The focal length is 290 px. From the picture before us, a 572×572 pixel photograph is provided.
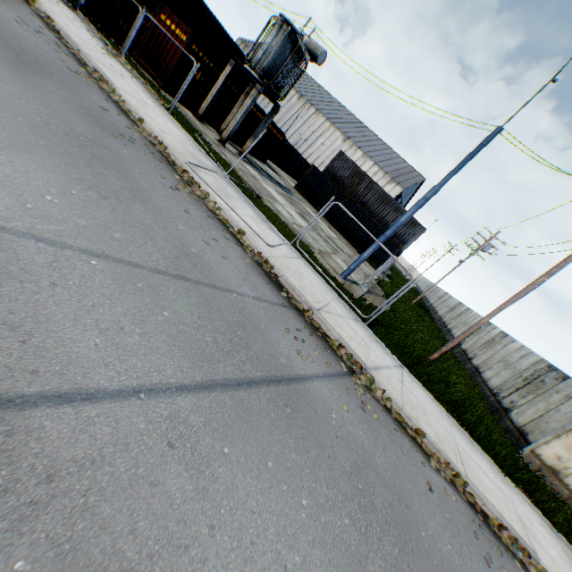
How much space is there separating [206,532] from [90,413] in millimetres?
1292

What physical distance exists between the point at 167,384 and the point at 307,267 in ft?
23.3

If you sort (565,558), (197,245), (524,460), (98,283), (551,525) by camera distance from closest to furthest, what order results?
(98,283) < (197,245) < (565,558) < (551,525) < (524,460)

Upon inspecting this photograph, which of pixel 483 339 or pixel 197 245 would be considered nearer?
pixel 197 245

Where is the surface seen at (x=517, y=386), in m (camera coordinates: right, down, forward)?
(11.18, 4.84, 13.78)

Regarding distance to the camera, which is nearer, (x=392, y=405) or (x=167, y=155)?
(x=392, y=405)

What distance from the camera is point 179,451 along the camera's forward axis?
2.52 m

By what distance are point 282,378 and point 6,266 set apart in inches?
137

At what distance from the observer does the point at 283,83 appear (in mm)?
15477

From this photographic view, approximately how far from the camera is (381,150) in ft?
190

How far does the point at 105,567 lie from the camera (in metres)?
1.72

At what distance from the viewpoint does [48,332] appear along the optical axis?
2465 millimetres

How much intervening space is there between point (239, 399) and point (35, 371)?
200 centimetres

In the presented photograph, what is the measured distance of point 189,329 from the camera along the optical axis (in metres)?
3.72

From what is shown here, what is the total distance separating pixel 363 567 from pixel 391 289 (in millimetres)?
22248

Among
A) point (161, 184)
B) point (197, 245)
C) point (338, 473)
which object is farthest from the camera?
point (161, 184)

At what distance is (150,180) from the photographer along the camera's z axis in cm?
625

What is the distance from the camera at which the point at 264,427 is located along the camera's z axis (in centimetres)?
342

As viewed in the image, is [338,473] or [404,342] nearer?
[338,473]

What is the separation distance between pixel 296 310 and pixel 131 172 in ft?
15.0

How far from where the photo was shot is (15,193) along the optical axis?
3316 mm

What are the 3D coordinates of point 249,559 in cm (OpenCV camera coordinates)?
(-29, 220, 230)

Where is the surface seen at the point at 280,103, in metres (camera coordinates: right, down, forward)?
(-1.17, -36.75, 57.50)
